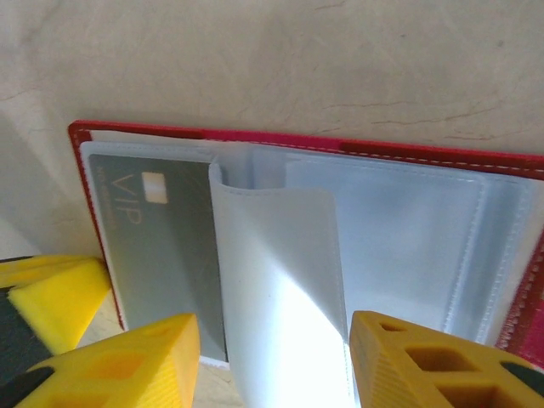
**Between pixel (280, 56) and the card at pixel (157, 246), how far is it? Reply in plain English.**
That's roughly 7.8 cm.

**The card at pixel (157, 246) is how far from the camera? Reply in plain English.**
Roughly 12.3 cm from the viewpoint.

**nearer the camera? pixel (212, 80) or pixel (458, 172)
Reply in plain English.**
The closer one is pixel (458, 172).

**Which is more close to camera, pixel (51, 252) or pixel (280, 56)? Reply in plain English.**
Pixel (280, 56) is nearer.

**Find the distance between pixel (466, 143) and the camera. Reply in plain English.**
The camera is 8.7 cm from pixel (466, 143).

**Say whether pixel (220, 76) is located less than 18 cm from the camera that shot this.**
yep

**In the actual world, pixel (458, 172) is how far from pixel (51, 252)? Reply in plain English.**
I get 18.3 cm.

